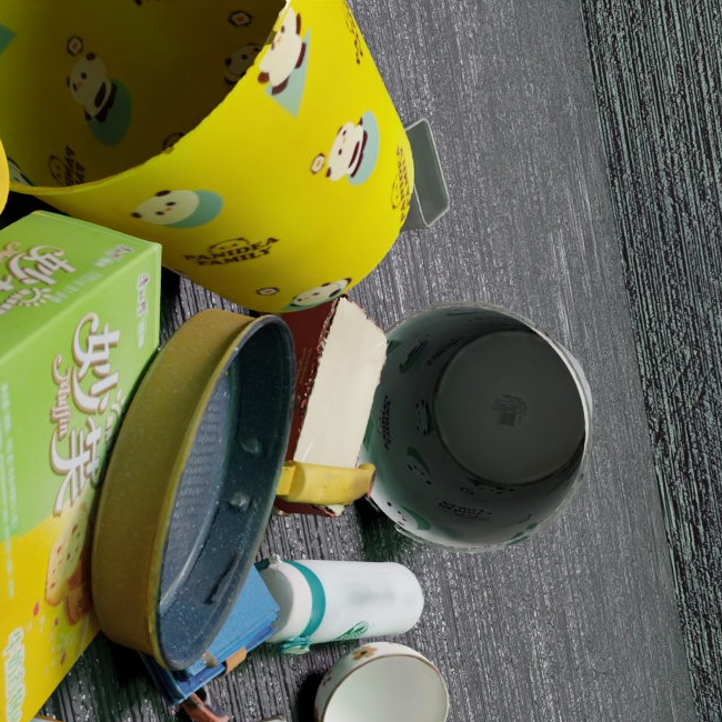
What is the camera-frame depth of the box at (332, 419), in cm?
80.6
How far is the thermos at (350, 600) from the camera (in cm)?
83.0
